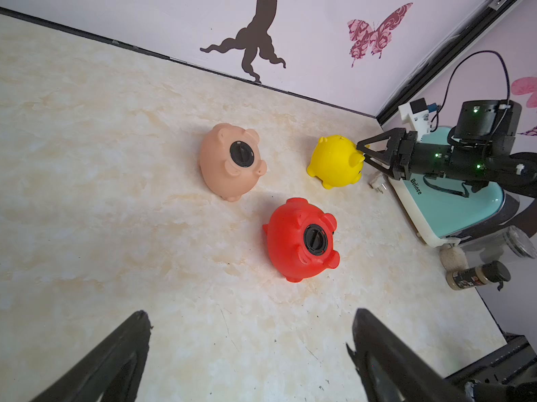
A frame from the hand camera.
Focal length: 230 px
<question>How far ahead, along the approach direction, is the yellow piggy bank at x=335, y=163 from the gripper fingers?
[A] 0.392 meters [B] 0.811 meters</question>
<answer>[A]</answer>
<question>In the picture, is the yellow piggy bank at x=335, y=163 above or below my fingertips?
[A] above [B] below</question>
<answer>[A]</answer>
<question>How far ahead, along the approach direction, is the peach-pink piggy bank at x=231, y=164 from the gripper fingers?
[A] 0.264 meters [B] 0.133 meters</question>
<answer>[A]</answer>
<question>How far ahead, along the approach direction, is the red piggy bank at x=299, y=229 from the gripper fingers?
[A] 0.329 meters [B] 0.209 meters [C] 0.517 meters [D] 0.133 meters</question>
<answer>[B]</answer>
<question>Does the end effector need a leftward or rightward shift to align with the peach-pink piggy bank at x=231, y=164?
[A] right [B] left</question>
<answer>[B]</answer>
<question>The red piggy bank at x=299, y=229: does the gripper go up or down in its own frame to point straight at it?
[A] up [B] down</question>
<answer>[B]</answer>
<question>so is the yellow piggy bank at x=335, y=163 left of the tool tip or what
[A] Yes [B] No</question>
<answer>[B]</answer>
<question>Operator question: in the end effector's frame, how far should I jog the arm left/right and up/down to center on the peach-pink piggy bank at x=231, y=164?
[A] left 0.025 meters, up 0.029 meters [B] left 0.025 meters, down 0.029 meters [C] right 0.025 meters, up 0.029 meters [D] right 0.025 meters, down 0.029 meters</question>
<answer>[B]</answer>
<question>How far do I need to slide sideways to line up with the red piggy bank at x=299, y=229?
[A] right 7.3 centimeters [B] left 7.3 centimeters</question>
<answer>[A]</answer>
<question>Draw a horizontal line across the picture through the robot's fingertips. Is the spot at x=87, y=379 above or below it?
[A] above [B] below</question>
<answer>[B]</answer>
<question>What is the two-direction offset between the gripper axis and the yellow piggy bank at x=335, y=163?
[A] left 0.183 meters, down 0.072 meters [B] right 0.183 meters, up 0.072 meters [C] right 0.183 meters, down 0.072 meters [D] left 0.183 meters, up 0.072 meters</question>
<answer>[C]</answer>
